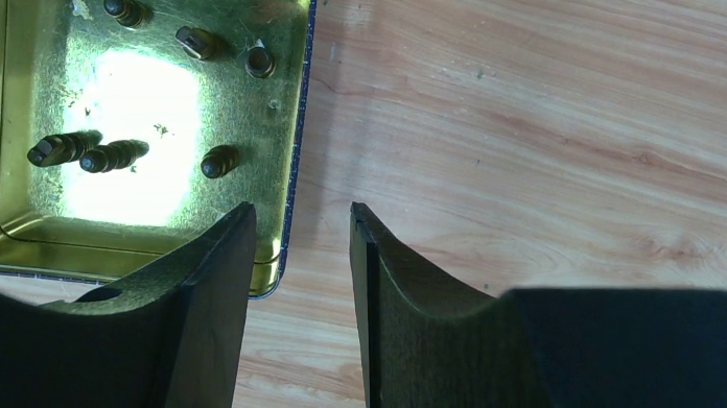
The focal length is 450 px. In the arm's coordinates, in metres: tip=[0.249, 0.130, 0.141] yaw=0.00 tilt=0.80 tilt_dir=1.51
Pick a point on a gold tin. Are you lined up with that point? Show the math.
Gold tin: pixel (48, 71)
Spot straight below the gripper: (298, 182)
Error right in the picture ~ -0.143 m
Error up in the picture ~ 0.059 m
Picture right, in the arm's axes = (cos(yaw), sin(yaw)) = (cos(0.00), sin(0.00)) = (1.000, 0.000)
Picture up, in the arm's axes = (-sin(yaw), cos(yaw)) = (0.000, 1.000)
Move = error right * picture right + error up * picture up = -0.143 * (1.000, 0.000) + 0.059 * (0.000, 1.000) = (-0.143, 0.059) m
Goal = tip + move = (0.249, 0.130) + (-0.143, 0.059) = (0.106, 0.189) m
Distance to move = sqrt((-0.143)**2 + 0.059**2) = 0.155 m
Lined up (within 0.02 m)? 0.155 >= 0.02, so no
